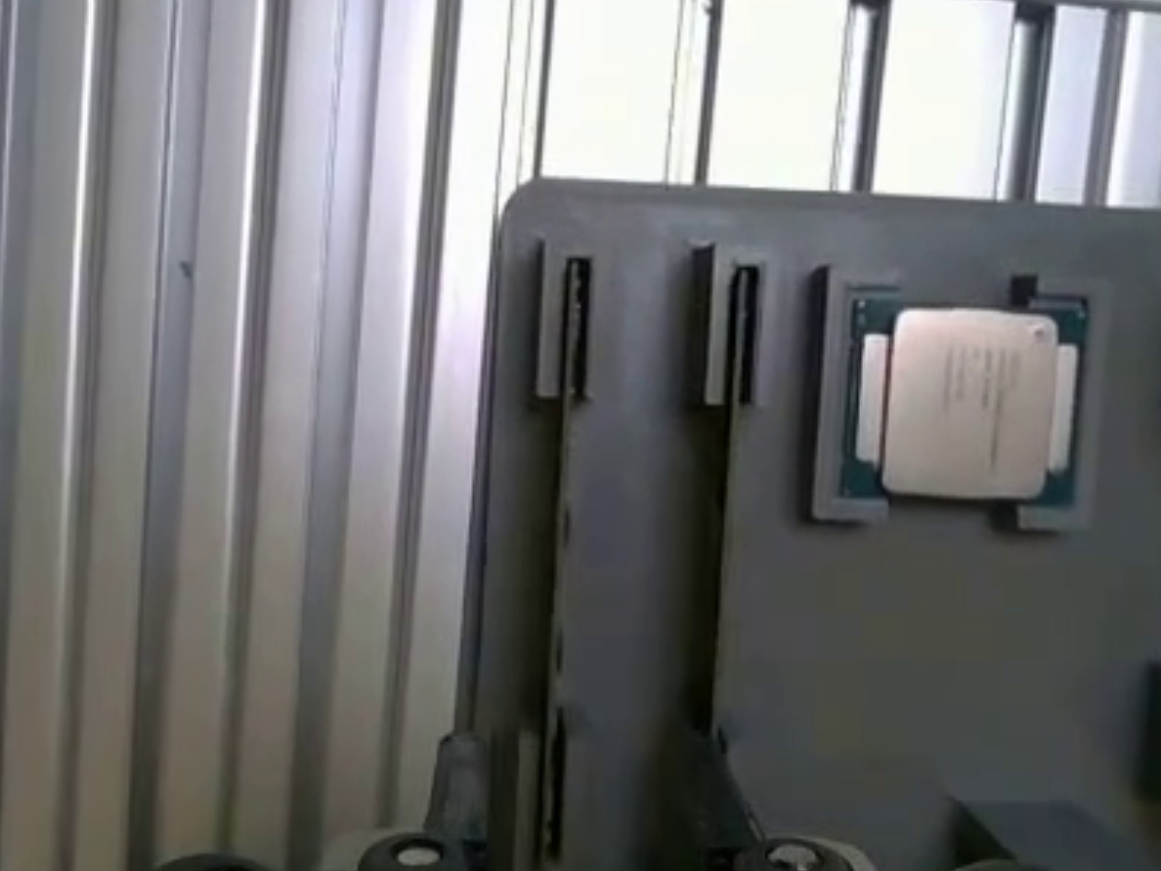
Could you tell me the width of the square silver processor? Give it in metres. -> The breadth of the square silver processor is about 0.039 meters.
Quick one: depth of the square silver processor? Give it in metres. -> Along the camera's viewing axis, the square silver processor is 0.256 meters out.
